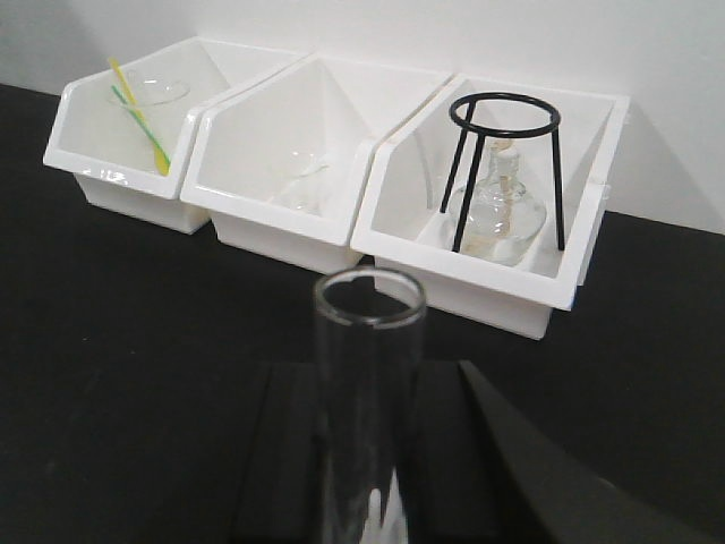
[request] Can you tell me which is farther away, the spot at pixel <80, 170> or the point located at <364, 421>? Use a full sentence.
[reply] Of the pair the spot at pixel <80, 170> and the point located at <364, 421>, the one farther out is the spot at pixel <80, 170>.
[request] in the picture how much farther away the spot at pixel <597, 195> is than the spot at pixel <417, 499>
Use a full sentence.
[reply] The spot at pixel <597, 195> sits deeper in the scene than the spot at pixel <417, 499>, by 279 millimeters.
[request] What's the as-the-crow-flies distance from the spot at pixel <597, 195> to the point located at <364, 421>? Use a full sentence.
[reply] A string stretched from the spot at pixel <597, 195> to the point located at <364, 421> would measure 317 millimeters.
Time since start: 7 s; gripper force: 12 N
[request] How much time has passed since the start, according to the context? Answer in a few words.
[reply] 7 seconds
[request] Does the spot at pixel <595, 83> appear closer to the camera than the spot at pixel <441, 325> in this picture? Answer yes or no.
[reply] No.
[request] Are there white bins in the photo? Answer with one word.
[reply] Yes
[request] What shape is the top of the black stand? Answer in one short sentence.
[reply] The top of the stand is a round ring.
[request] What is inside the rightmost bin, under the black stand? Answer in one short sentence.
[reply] It is a clear glass flask with a stopper.
